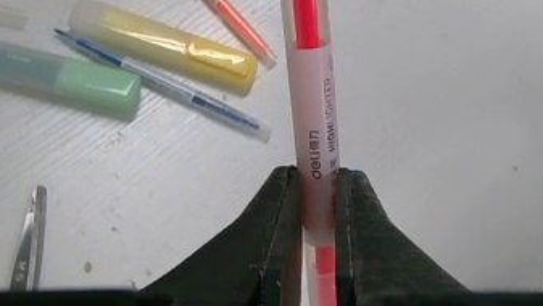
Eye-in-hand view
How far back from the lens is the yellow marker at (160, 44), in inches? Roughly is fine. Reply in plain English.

The estimated depth of the yellow marker at (160, 44) from the camera is 15 in.

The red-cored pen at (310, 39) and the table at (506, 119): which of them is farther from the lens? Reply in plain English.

Of the pair the red-cored pen at (310, 39) and the table at (506, 119), the one farther out is the table.

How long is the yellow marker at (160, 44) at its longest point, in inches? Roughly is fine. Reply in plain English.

End to end, the yellow marker at (160, 44) spans about 5 in.

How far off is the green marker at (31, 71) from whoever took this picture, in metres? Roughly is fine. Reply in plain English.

The green marker at (31, 71) appears at a camera distance of 0.36 m.

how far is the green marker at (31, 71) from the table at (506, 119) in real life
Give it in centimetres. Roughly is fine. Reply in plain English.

The direct distance between the table at (506, 119) and the green marker at (31, 71) works out to 32 cm.

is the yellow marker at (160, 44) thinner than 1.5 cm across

No.

